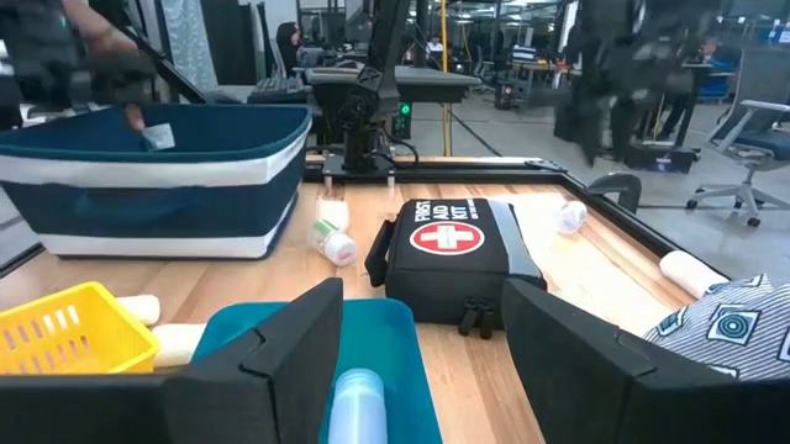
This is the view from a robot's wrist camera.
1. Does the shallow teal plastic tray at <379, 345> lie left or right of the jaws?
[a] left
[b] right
[a] left
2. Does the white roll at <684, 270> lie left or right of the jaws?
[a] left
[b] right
[b] right
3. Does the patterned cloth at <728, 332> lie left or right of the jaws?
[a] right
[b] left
[a] right
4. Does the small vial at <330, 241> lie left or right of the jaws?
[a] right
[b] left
[b] left
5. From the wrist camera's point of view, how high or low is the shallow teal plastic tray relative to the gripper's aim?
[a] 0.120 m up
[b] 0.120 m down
[b] 0.120 m down
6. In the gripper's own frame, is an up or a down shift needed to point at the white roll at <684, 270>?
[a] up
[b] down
[b] down
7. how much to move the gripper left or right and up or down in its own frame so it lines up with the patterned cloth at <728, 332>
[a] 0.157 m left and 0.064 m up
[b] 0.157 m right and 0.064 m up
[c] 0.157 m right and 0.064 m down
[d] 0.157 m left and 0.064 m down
[c] 0.157 m right and 0.064 m down
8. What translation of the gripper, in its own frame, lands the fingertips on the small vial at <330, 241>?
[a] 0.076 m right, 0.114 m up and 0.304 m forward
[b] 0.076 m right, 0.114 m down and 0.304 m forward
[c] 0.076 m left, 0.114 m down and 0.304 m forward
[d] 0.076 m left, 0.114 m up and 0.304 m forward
[c] 0.076 m left, 0.114 m down and 0.304 m forward
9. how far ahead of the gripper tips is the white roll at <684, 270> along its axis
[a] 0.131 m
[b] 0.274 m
[b] 0.274 m
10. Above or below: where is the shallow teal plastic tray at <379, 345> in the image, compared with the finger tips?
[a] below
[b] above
[a] below
